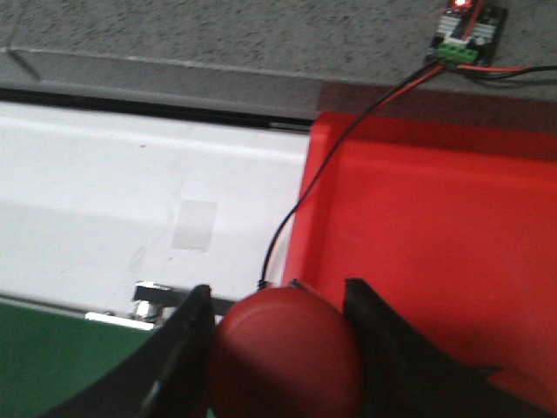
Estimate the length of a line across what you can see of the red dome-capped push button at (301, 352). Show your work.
True size ≈ 3.2 cm
Endpoints: (211, 352), (359, 352)
Size in pixels = 359 − 211 = 148 px
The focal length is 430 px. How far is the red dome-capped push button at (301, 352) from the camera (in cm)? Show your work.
Depth = focal length × true size ÷ size in pixels = 430 × 3.2 ÷ 148 = 9.3 cm
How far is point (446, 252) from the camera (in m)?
0.305
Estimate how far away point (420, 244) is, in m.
0.309
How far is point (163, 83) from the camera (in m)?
0.301
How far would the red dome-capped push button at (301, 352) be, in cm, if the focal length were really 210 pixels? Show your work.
Depth = focal length × true size ÷ size in pixels = 210 × 3.2 ÷ 148 = 4.5 cm
